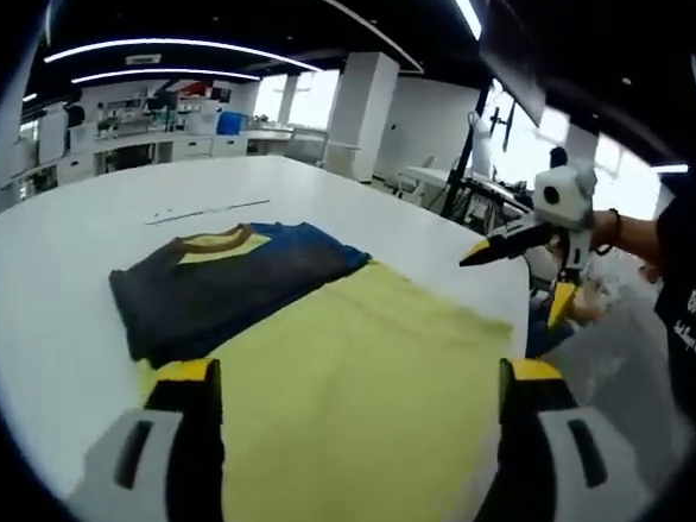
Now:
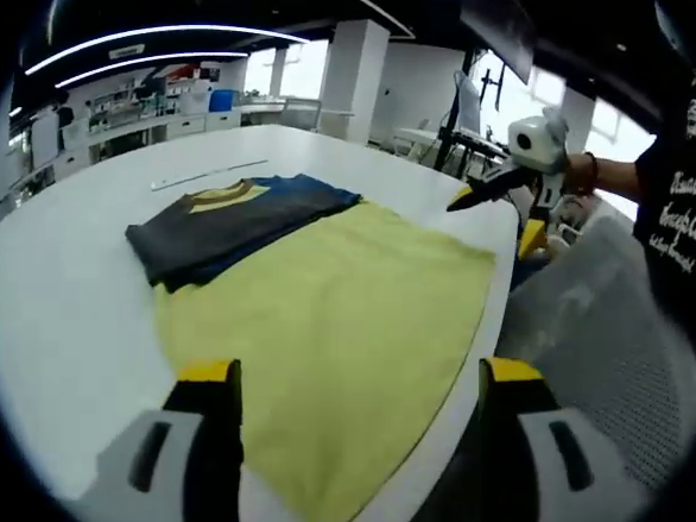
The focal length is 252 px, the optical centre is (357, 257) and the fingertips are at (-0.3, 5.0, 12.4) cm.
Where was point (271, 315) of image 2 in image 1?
[268, 413]
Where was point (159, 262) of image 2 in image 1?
[142, 329]
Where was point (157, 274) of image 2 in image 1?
[139, 346]
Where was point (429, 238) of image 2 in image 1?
[442, 310]
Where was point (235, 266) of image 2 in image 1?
[229, 344]
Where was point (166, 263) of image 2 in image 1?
[150, 332]
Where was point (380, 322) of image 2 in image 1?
[391, 421]
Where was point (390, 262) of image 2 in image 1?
[400, 342]
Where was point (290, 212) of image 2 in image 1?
[291, 275]
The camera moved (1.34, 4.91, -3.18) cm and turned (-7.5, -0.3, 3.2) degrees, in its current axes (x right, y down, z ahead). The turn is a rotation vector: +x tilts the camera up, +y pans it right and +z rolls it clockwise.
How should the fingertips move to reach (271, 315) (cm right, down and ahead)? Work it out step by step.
Same point in image 1: (268, 413)
Lens distortion: too large to triangulate
Depth ≈ 19.9 cm
Right of the camera ≈ -7.2 cm
Down from the camera ≈ 4.9 cm
Offset = (right, down, depth) - fingertips = (-7.2, 4.9, 19.9) - (-0.3, 5.0, 12.4) = (-6.9, -0.1, 7.5) cm
Between the fingers? no
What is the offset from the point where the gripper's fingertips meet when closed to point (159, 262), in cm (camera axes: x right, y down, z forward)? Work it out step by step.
Same point in image 1: (142, 329)
Lens distortion: too large to triangulate
Depth ≈ 20.3 cm
Right of the camera ≈ -20.6 cm
Down from the camera ≈ 0.5 cm
Offset = (right, down, depth) - fingertips = (-20.6, 0.5, 20.3) - (-0.3, 5.0, 12.4) = (-20.3, -4.5, 7.9) cm
Between the fingers? no
